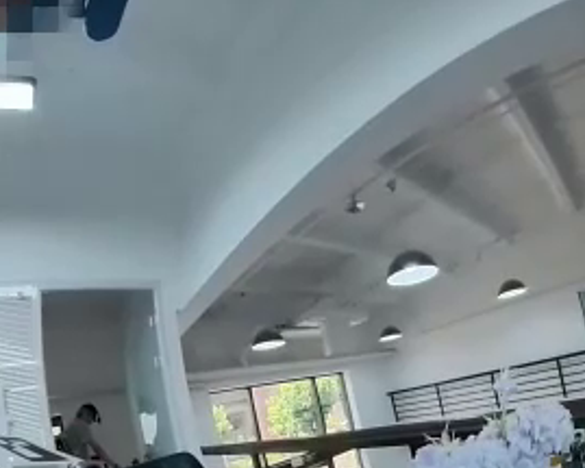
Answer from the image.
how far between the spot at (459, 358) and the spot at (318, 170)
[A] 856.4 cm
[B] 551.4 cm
B

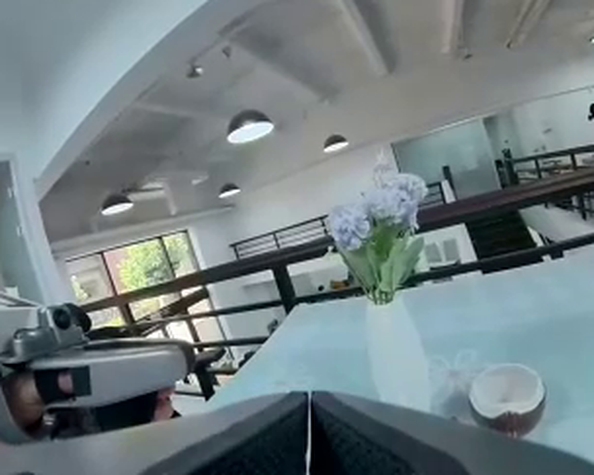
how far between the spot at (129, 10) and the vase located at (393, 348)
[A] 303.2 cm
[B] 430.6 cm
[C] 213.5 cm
C

